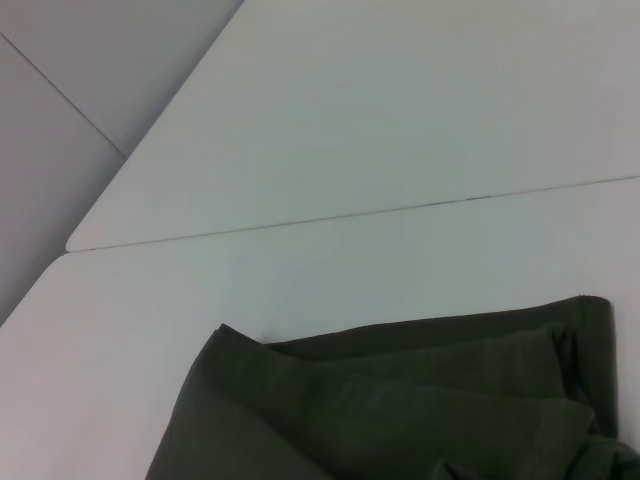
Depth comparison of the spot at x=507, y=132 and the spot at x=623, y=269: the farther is the spot at x=507, y=132.
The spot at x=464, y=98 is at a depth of 0.493 metres.
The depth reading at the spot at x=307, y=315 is 0.427 metres.
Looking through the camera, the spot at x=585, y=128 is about 0.391 metres away.
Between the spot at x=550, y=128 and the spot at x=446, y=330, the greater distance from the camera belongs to the spot at x=550, y=128.
